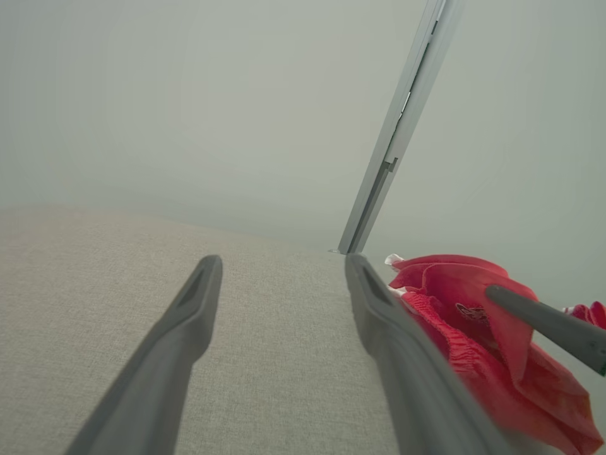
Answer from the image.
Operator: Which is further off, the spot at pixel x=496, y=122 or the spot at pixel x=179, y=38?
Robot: The spot at pixel x=496, y=122, by depth.
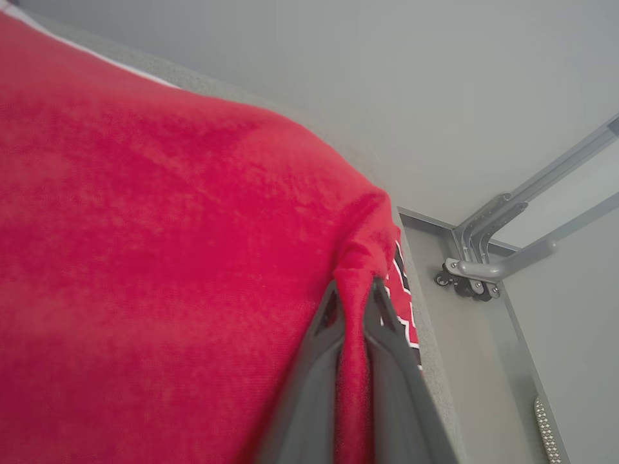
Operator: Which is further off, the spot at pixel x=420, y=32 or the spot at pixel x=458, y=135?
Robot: The spot at pixel x=458, y=135, by depth.
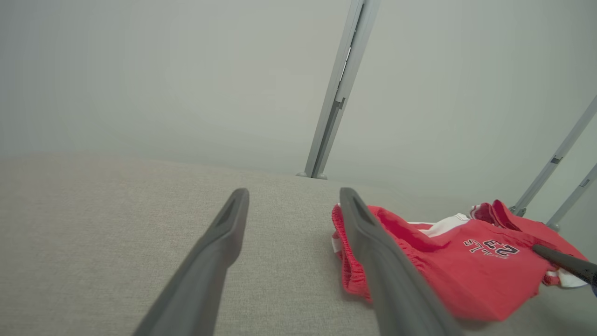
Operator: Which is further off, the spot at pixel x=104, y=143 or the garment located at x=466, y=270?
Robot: The spot at pixel x=104, y=143, by depth.
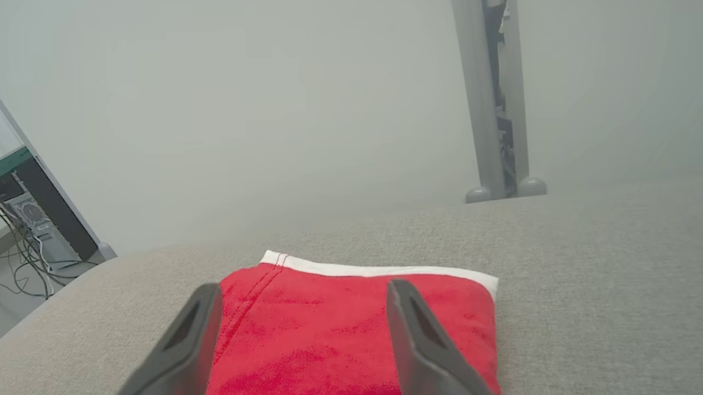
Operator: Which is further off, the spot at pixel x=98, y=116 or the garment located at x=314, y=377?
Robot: The spot at pixel x=98, y=116, by depth.
